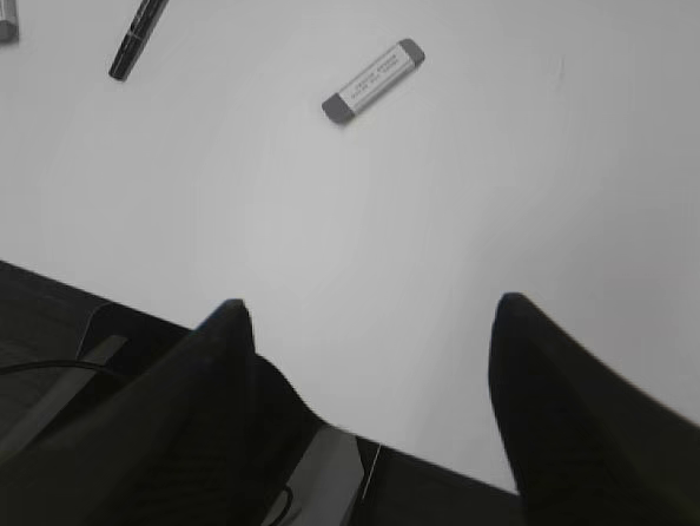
The lateral offset of the eraser seen at [402, 59] from the gripper fingertips is 0.020m right.
Along the camera's viewing axis, the pen seen at [158, 0] is 0.338m out.
The TCP must translate sideways to align with the pen seen at [158, 0], by 0.120m left.
To line the gripper up with the pen seen at [158, 0] in its own frame, it must move 0.050m up.
To be level with the eraser seen at [402, 59], the gripper must still advance 0.230m.
